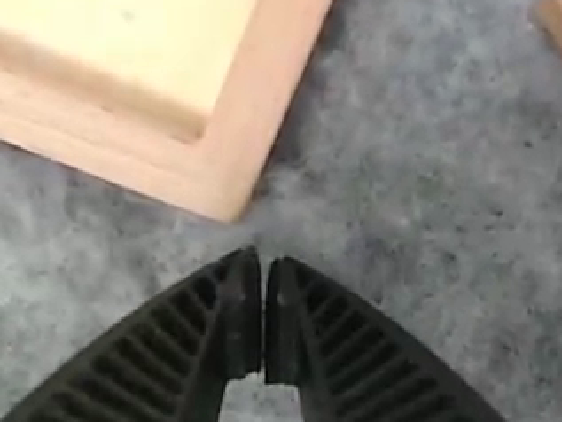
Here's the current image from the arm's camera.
**camera to the point at [13, 307] distance pls
In centimetres, please.**
13.6cm

**Please give distance of the point at [59, 172] from the point at [500, 7]. In centimetres, please.**
7.5cm

**how far away is the point at [408, 282] from the camera in this shot
In centimetres, please.**
13.6cm

**The point at [500, 7] is how far from the camera (centimetres)?**
12.5cm

**What's the range from the camera to the point at [59, 172] (centimetres)?**
13.0cm

**Pick the farther one: the point at [385, 387] or the point at [401, 316].**
the point at [401, 316]

**depth of the point at [0, 45]
In centimetres, please.**
12.2cm

